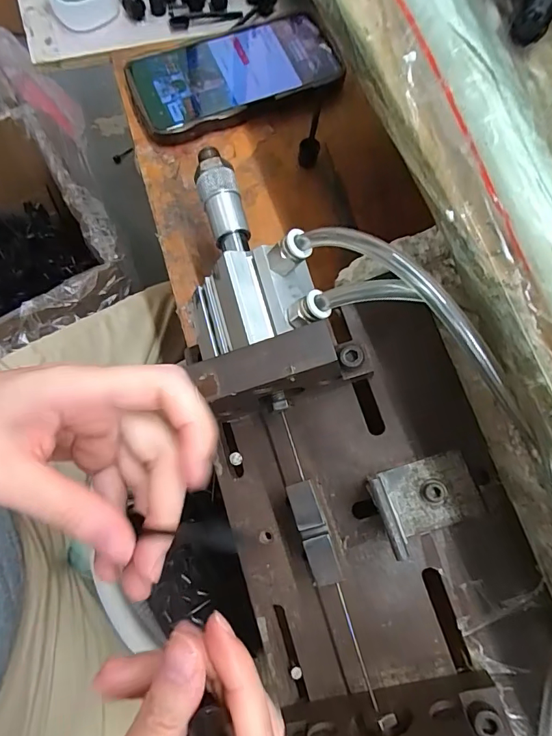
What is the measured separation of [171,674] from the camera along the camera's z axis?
0.481ft

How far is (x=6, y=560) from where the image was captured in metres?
0.325

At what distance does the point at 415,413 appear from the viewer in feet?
0.814

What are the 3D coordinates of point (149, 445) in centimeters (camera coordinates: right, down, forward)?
(-5.2, 3.2, 17.4)

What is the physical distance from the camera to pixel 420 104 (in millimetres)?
195

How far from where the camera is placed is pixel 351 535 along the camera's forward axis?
0.238m

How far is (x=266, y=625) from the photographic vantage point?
0.780 feet

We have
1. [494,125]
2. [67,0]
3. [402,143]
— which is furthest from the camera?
[67,0]

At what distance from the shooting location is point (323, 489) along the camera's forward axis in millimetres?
246

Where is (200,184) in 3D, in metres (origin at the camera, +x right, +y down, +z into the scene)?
(-0.045, -0.106, 0.256)

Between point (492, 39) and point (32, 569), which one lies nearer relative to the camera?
point (492, 39)

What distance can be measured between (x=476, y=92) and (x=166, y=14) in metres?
0.325

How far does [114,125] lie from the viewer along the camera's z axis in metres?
1.196

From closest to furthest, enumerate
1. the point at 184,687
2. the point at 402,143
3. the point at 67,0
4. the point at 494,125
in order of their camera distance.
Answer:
the point at 184,687, the point at 494,125, the point at 402,143, the point at 67,0

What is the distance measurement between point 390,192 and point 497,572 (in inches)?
10.59

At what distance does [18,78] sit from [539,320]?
102.8 centimetres

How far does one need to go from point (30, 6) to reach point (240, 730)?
0.527m

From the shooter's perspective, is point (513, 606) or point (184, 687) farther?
point (513, 606)

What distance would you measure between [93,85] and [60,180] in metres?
0.648

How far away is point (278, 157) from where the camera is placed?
1.136 feet

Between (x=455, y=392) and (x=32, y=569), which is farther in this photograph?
(x=32, y=569)

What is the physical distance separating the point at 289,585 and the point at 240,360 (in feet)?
0.437

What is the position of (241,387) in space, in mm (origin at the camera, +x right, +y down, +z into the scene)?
(-16, 9, 194)
